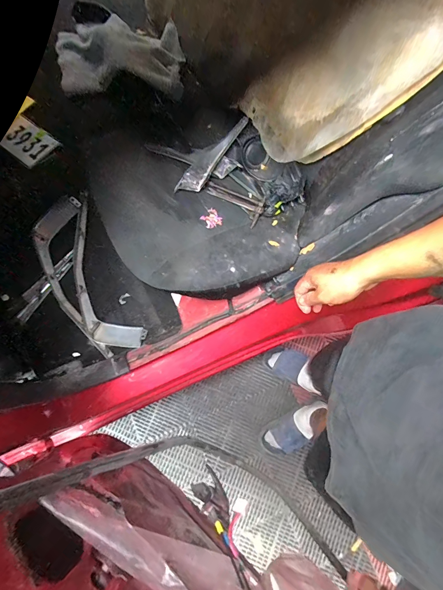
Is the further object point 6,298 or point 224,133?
point 6,298

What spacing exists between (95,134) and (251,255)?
534mm

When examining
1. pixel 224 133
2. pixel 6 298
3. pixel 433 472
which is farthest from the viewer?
pixel 6 298

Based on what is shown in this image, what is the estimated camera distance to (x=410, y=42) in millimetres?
471

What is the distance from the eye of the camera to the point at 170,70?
73.5cm

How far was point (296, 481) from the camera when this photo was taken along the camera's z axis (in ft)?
3.70

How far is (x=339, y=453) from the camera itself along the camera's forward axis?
0.48 metres

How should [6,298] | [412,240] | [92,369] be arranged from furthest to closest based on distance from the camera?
1. [6,298]
2. [92,369]
3. [412,240]

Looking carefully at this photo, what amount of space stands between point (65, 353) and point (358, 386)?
33.62 inches

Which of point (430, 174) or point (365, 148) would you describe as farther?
point (365, 148)

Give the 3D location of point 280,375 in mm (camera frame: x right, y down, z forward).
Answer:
(223, 303, 1191)

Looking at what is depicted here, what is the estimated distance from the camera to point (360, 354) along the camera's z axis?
47.8cm

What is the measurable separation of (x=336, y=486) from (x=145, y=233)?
0.60 meters

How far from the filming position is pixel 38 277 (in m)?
1.03

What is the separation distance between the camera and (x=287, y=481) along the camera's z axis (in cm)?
113.2

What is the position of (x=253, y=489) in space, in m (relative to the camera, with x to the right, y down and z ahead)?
(0.119, 0.715, 1.165)

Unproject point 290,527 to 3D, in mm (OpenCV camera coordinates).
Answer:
(242, 822, 1123)

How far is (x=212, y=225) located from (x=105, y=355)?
0.54 m

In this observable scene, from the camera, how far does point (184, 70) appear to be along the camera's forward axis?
72.7 cm

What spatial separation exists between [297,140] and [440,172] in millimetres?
302

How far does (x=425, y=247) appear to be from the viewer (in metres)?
0.39

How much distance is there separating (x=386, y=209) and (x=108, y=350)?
0.83 meters

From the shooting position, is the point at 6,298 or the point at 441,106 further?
the point at 6,298
